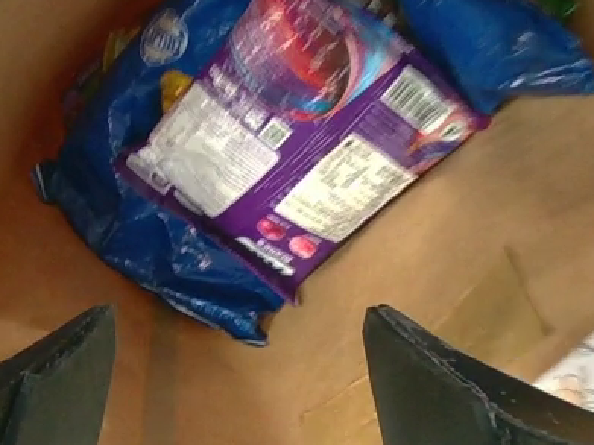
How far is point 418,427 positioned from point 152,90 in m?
0.25

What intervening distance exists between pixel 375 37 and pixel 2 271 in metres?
0.23

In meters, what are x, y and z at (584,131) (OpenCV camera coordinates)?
(0.110, -0.035, 0.241)

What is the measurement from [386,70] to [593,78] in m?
0.09

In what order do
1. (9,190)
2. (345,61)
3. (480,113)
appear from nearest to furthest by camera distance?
(345,61), (480,113), (9,190)

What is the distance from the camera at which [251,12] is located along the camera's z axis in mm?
273

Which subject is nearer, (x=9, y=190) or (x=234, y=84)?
(x=234, y=84)

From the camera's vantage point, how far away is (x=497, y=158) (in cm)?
28.0

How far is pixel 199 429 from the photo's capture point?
12.02 inches

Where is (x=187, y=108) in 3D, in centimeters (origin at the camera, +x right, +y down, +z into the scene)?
(-5.5, -5.7, 29.8)

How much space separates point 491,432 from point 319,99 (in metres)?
0.23

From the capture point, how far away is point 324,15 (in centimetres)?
27.0

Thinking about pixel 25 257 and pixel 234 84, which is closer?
pixel 234 84

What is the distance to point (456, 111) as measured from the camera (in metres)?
0.30

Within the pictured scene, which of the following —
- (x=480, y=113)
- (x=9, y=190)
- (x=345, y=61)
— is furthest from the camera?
(x=9, y=190)

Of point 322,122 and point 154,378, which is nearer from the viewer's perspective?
point 322,122

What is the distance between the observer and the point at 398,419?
0.12 meters

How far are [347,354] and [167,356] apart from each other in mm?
105

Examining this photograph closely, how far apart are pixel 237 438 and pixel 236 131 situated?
6.31 inches

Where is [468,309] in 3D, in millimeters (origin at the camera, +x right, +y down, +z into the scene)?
(70, 36, 249)

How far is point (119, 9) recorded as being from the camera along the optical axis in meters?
0.32

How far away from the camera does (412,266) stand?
0.978ft

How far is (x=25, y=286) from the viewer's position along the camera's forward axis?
31.2 cm
